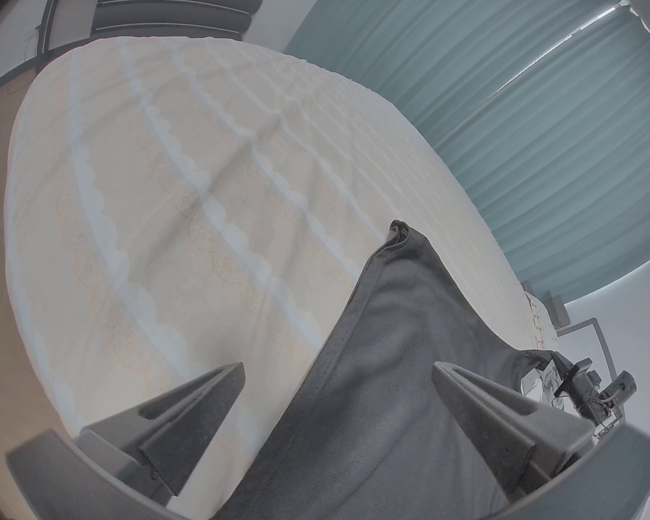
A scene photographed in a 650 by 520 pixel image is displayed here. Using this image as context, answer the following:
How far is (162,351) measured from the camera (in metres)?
0.09

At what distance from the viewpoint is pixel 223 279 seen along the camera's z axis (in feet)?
0.41

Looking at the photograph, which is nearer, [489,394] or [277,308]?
[489,394]

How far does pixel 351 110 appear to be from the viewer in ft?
1.44

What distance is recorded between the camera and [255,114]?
0.22 meters

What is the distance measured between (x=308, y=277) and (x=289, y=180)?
0.334ft

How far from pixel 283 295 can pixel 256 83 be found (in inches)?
13.10

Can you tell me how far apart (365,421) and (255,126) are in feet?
1.00

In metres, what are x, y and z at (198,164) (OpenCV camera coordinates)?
(-0.106, -0.080, 0.148)

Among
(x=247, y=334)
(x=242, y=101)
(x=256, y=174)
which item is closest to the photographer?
(x=247, y=334)

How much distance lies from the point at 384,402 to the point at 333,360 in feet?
0.20

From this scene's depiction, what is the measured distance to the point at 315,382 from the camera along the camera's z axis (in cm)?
12.4

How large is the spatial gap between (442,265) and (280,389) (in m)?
0.27

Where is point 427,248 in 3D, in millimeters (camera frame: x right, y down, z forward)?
(144, -17, 272)

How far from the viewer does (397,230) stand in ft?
0.80

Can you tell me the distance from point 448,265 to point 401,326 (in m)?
0.21

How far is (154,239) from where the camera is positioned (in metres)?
0.11

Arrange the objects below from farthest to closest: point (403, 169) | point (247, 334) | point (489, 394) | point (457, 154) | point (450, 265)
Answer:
point (457, 154) > point (403, 169) > point (450, 265) > point (247, 334) > point (489, 394)

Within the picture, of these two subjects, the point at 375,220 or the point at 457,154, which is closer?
the point at 375,220

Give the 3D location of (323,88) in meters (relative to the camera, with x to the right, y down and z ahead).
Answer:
(-0.009, -0.417, 0.414)

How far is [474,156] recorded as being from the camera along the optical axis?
3.627 feet

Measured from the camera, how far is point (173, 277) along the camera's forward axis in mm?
109

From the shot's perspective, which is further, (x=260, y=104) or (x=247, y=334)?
(x=260, y=104)
